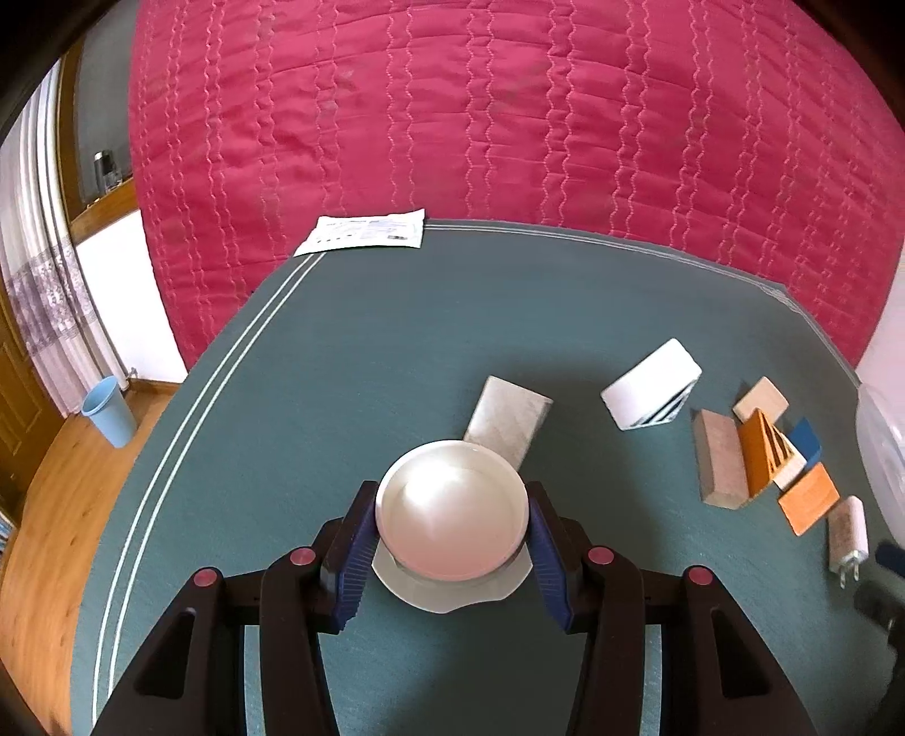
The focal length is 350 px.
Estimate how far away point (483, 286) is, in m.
0.29
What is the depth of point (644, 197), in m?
0.37
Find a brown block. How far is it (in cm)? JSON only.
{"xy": [721, 466], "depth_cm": 14.7}
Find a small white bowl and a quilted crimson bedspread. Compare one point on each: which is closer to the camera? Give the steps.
Small white bowl: at (451, 501), depth ≈ 10.3 cm
Quilted crimson bedspread: at (473, 116), depth ≈ 33.1 cm
Comparison: 10.3 < 33.1
Closer: small white bowl
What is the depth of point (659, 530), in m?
0.14
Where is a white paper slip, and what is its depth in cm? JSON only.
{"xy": [403, 228], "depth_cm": 37.8}
